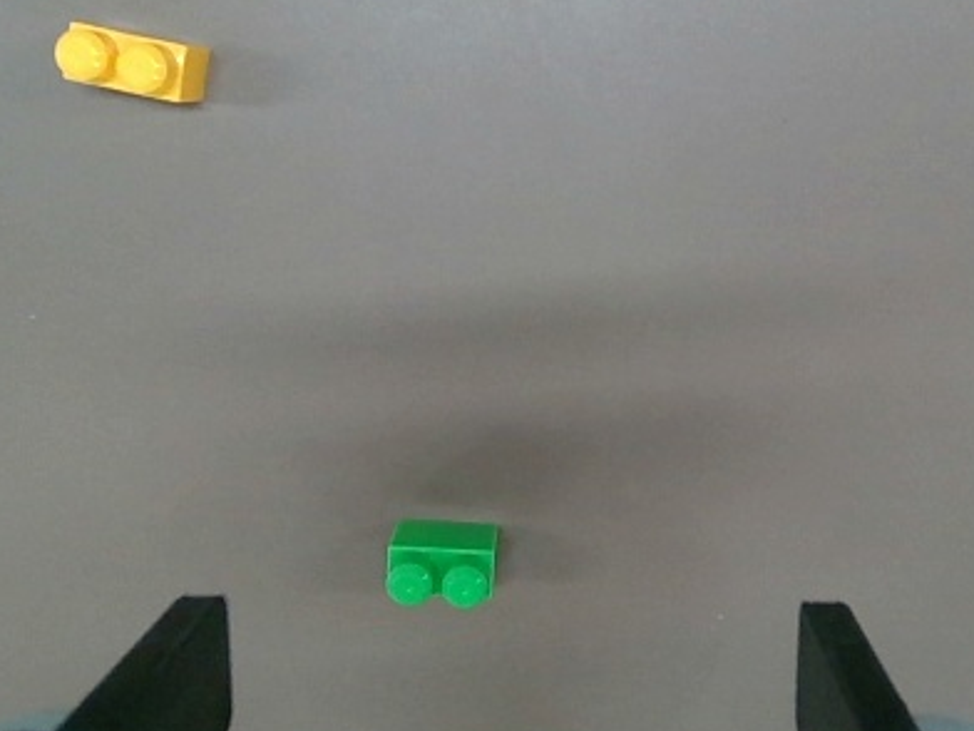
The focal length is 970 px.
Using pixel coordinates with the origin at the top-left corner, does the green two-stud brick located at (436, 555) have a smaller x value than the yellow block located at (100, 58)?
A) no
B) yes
A) no

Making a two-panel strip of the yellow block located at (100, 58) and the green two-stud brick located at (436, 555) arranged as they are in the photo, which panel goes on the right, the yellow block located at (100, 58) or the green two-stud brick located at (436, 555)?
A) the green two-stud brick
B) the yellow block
A) the green two-stud brick

